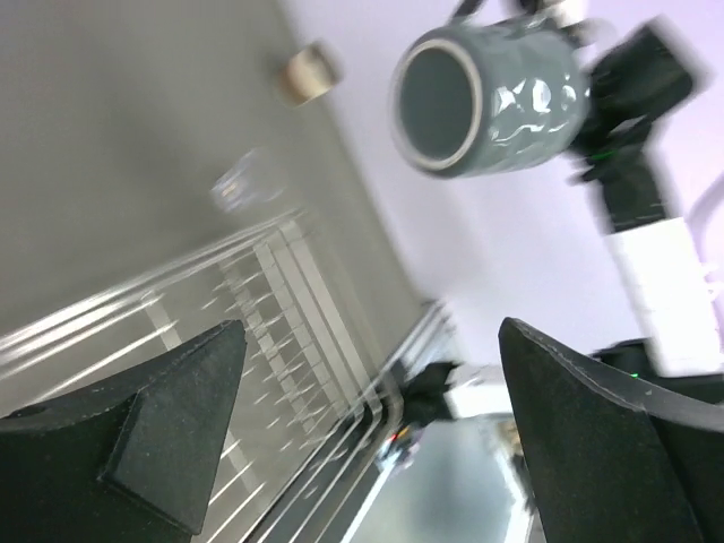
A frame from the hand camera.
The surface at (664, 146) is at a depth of 66 cm.
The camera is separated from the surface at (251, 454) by 53 cm.
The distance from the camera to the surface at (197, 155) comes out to 57 cm.
